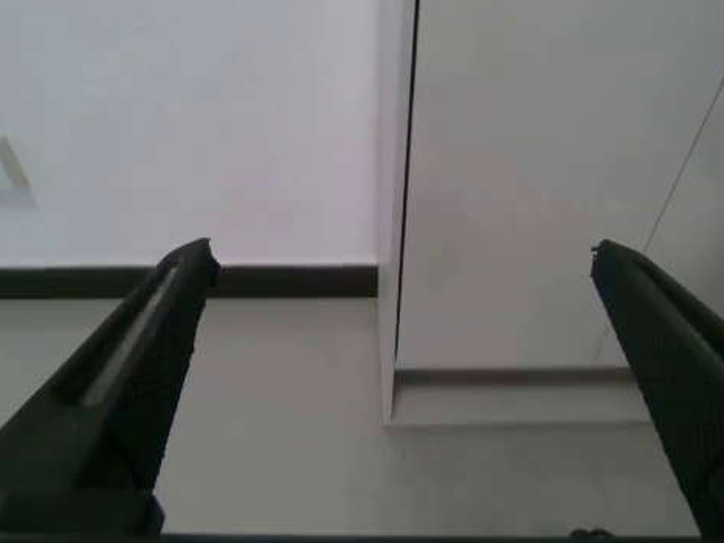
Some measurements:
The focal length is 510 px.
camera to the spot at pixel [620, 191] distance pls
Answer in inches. 15 inches.
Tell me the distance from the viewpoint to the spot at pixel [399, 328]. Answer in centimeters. 45 centimeters.
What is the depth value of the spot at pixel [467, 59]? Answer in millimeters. 304 millimeters.
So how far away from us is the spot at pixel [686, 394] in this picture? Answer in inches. 4 inches.
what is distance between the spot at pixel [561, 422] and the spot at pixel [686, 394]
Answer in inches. 21 inches.
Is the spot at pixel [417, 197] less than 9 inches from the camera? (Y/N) N.
